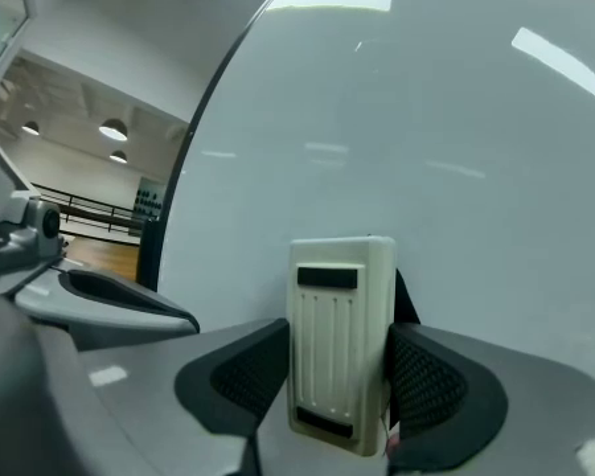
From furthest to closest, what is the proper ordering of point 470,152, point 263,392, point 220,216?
point 220,216 > point 470,152 > point 263,392

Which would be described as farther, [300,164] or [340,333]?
[300,164]

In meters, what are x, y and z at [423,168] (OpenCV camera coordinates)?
(0.095, -0.053, 0.126)

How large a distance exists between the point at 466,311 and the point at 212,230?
0.253 m

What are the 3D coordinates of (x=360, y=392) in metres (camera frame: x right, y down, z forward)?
(0.026, 0.074, 0.079)

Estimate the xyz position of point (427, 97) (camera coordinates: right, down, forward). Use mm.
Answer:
(109, -125, 126)

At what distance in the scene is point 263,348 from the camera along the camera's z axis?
0.081 meters

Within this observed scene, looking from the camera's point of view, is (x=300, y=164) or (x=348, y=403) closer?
(x=348, y=403)

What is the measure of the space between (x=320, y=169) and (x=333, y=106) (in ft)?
0.229

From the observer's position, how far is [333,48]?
18.0cm

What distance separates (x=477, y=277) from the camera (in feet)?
0.324

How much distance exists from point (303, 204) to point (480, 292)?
154mm

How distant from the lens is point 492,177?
0.097 meters

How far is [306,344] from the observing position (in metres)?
0.096

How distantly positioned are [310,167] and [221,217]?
0.115 meters

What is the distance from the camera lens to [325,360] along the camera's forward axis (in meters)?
0.089

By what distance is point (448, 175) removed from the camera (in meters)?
0.116

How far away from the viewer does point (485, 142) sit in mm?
100

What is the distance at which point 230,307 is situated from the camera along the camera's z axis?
205 millimetres

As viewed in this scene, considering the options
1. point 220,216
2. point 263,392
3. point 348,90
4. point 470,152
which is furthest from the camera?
point 220,216

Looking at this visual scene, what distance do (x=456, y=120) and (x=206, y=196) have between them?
27.6cm

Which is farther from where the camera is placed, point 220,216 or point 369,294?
point 220,216

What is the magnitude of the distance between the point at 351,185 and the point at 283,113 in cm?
12.2
